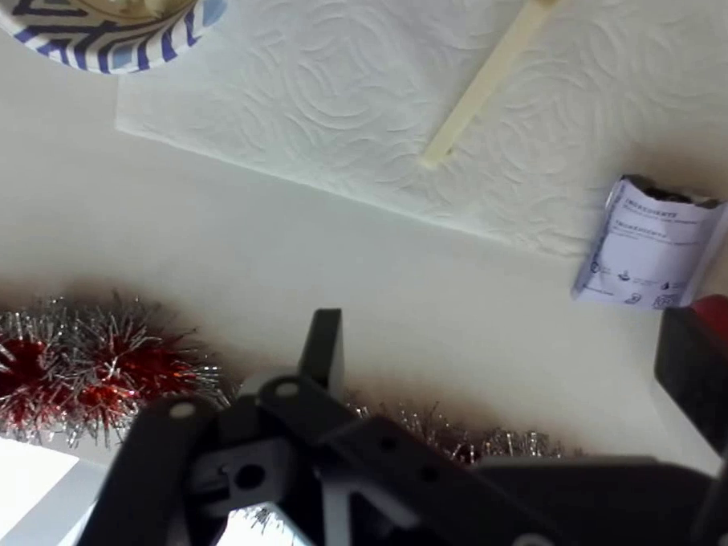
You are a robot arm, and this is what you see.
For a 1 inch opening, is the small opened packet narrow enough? nope
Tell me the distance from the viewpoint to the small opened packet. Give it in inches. around 11.3 inches
